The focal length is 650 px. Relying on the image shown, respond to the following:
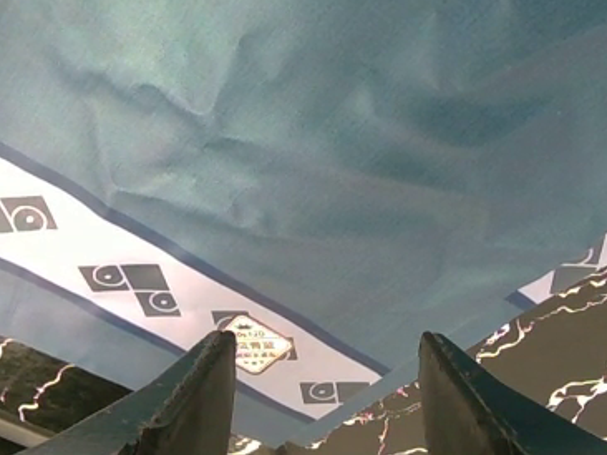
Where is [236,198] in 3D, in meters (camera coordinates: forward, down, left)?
(0.217, -0.009, 0.022)

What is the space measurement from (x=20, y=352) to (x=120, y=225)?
98 millimetres

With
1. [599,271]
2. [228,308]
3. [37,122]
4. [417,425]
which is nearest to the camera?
[37,122]

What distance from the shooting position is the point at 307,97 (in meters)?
0.190

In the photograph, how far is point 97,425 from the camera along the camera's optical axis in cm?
9.2

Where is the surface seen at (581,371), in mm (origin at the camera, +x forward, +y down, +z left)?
(269, 61, -118)

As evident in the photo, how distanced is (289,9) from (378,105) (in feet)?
0.124

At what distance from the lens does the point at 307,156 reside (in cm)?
20.4

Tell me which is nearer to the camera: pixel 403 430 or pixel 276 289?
pixel 276 289

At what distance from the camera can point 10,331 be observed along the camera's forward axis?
270 millimetres

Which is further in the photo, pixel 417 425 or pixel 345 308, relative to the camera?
pixel 417 425

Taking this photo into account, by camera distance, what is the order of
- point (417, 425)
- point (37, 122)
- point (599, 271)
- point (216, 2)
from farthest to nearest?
point (417, 425)
point (599, 271)
point (37, 122)
point (216, 2)

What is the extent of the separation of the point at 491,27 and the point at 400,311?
11.5 centimetres

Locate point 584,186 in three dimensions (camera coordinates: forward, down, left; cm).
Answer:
(20.4, -1.3, -9.0)

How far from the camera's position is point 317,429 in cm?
30.8

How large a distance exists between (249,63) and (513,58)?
7.3 cm

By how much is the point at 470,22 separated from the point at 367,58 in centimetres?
2.9

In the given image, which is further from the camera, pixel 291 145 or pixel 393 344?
pixel 393 344

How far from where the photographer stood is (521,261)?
0.228m

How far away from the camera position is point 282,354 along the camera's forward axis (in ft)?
0.887

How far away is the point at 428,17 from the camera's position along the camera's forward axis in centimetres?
17.2

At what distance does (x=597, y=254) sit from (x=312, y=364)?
0.122 m

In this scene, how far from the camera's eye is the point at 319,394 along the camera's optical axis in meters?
0.288
